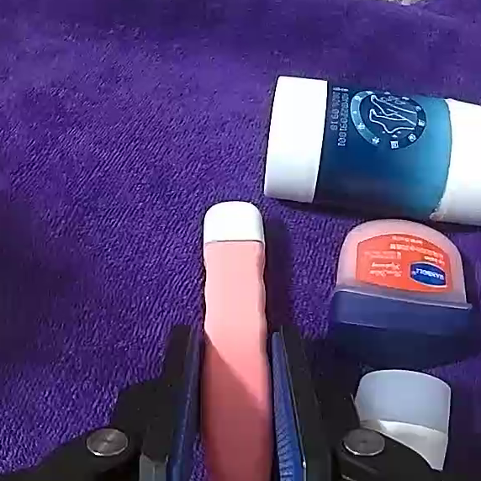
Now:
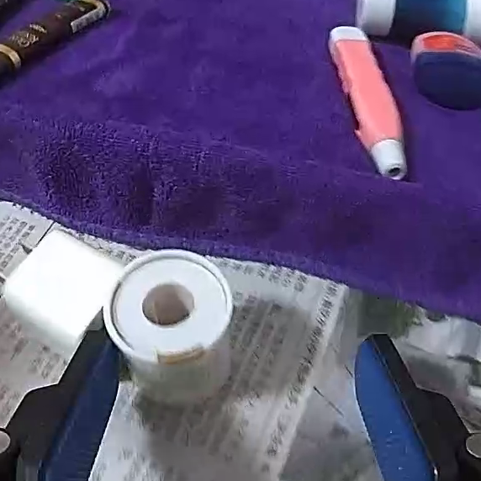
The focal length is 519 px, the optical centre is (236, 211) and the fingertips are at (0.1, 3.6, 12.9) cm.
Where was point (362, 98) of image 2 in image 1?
[213, 399]
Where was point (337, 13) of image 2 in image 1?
[239, 151]
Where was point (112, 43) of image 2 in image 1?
out of view
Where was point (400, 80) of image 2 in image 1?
[301, 331]
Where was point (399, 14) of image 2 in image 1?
[327, 184]
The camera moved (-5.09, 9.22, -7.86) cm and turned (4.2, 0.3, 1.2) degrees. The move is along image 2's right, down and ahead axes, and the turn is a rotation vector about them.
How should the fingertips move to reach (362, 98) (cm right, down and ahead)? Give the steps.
In image 1: (213, 399)
Lens distortion: small
Without the rotation = (213, 399) rotated by (-4.2, -0.3, -1.2) degrees = (214, 444)
Shift in y = 444 - 98 = 346 px
Pixels from centre = 444 - 211 = 233 px
Depth = (focal length · move down - pixels from centre · move ahead) / shift = (519 · 9.22 - 233 · (-7.86)) / 346 = (4785.18 - (-1831.38)) / 346 = 6616.56 / 346 = 19.1 cm
Right of the camera ≈ 4.8 cm
Down from the camera ≈ -4.3 cm
Offset = (right, down, depth) - fingertips = (4.8, -4.3, 19.1) - (0.1, 3.6, 12.9) = (4.7, -7.9, 6.2) cm
Between the fingers? no
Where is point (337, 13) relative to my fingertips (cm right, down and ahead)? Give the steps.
In image 1: (239, 151)
Lens distortion: too large to triangulate
Depth ≈ 25.1 cm
Right of the camera ≈ 5.2 cm
Down from the camera ≈ -10.3 cm
Offset = (right, down, depth) - fingertips = (5.2, -10.3, 25.1) - (0.1, 3.6, 12.9) = (5.1, -13.9, 12.2) cm
Between the fingers? no
